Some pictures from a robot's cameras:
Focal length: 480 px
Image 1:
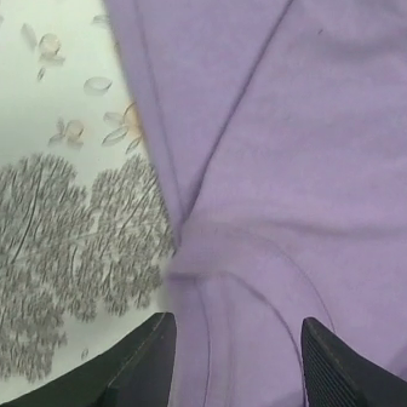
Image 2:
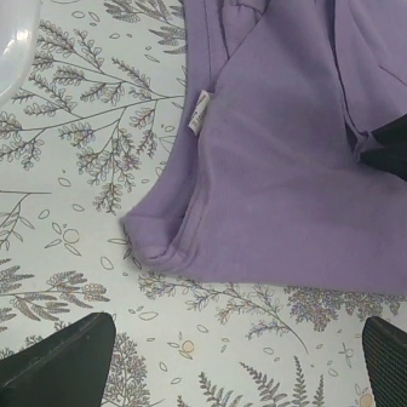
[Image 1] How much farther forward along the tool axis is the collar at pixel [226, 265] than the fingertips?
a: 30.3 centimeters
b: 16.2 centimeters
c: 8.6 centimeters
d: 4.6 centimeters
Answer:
d: 4.6 centimeters
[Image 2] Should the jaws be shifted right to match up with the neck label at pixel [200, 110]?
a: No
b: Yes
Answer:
a: No
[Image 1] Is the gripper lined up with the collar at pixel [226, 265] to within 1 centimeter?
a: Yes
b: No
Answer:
b: No
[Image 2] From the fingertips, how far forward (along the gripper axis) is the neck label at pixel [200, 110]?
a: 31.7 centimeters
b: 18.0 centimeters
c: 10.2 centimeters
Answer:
b: 18.0 centimeters
